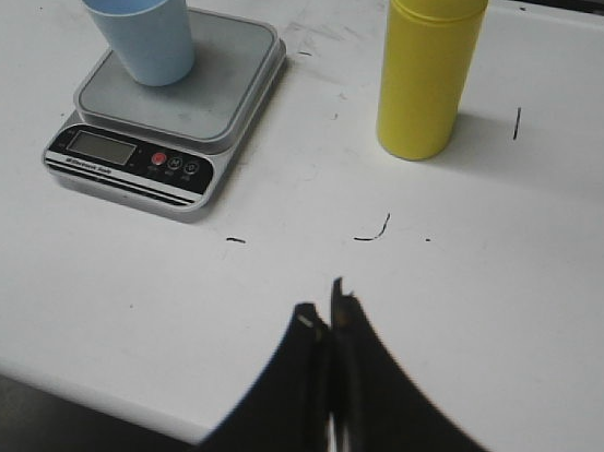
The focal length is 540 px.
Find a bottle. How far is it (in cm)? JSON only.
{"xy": [428, 52], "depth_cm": 35.2}
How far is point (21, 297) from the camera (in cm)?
39.5
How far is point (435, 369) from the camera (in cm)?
35.9
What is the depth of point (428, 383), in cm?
35.4
